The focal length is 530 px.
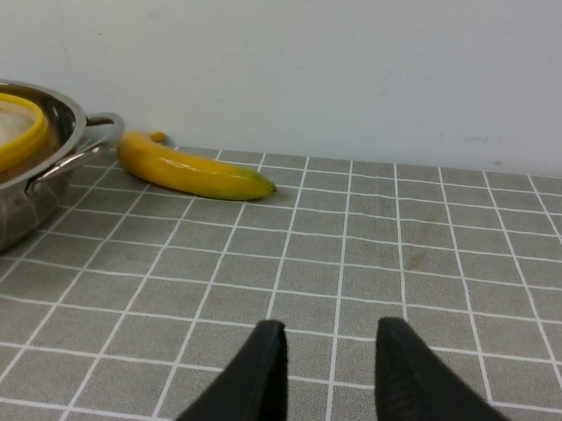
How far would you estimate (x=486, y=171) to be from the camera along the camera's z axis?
526 millimetres

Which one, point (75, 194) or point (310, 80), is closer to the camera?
point (75, 194)

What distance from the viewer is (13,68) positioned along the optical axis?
1.776ft

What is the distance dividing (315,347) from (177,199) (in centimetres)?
20.4

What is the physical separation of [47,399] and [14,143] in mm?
173

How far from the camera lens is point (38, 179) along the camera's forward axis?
357mm

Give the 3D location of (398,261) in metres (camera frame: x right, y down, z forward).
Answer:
(0.088, 0.038, 0.394)

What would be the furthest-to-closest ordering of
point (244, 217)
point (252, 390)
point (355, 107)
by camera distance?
point (355, 107), point (244, 217), point (252, 390)

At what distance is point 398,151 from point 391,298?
0.748ft

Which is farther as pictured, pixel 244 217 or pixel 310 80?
pixel 310 80

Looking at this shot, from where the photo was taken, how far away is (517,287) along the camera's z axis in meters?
0.37

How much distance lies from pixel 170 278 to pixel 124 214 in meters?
0.10

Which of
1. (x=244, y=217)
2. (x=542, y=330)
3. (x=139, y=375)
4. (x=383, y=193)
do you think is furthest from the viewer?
(x=383, y=193)

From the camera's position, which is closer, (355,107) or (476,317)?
(476,317)

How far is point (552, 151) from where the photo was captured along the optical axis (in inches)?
20.57

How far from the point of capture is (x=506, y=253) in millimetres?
407

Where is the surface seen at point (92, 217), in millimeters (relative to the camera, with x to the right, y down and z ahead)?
(-152, 5, 436)

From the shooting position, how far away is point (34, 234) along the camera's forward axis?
1.358 feet

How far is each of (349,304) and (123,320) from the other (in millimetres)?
145

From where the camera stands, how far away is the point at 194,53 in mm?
509

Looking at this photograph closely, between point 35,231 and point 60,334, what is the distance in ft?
0.40

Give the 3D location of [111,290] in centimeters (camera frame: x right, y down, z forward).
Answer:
(-11.3, 5.3, 36.0)

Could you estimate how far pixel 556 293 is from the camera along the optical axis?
14.42 inches
